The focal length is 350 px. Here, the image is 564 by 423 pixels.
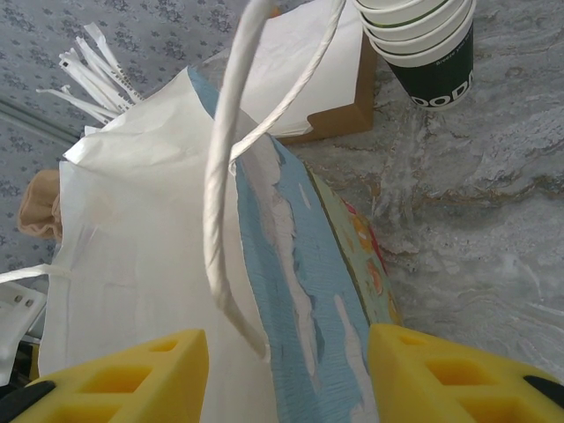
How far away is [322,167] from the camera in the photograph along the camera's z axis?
434mm

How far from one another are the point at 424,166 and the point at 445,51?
11.7cm

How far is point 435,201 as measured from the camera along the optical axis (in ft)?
1.139

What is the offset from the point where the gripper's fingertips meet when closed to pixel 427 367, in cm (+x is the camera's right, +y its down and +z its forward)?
(2.8, -0.4, -2.6)

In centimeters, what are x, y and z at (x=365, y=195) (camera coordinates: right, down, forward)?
(9.3, -1.9, 39.1)

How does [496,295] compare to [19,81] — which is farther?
[19,81]

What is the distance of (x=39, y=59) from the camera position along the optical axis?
677 millimetres

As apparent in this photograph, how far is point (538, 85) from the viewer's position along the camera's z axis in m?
0.327

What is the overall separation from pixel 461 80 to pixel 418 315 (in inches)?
9.07

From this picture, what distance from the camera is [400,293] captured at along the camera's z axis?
338 mm

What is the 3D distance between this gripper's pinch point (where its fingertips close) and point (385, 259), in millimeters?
283

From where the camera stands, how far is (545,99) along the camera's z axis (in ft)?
1.052

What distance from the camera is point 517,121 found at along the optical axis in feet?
1.075

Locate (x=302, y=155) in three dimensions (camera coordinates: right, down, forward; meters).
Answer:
(0.026, -0.075, 0.457)

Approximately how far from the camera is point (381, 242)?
0.364 metres

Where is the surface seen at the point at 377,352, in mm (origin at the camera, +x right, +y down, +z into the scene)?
(24, 35, 86)

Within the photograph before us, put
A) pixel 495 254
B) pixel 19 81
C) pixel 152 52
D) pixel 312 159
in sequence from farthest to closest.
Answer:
pixel 19 81 → pixel 152 52 → pixel 312 159 → pixel 495 254

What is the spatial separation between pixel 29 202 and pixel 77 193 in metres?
0.436

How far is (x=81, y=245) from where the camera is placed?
0.203 metres

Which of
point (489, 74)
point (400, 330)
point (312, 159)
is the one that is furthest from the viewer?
point (312, 159)

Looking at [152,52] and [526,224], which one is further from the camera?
[152,52]

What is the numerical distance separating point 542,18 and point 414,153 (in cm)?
17.9

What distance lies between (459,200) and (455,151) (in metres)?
0.054

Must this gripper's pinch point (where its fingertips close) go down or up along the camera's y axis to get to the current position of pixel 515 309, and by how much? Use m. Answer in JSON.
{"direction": "down", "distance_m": 0.047}

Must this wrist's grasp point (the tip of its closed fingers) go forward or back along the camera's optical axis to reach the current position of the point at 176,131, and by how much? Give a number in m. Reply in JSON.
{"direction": "forward", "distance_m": 0.115}

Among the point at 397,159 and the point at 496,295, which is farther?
the point at 397,159

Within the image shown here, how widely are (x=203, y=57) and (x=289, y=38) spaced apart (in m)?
0.270
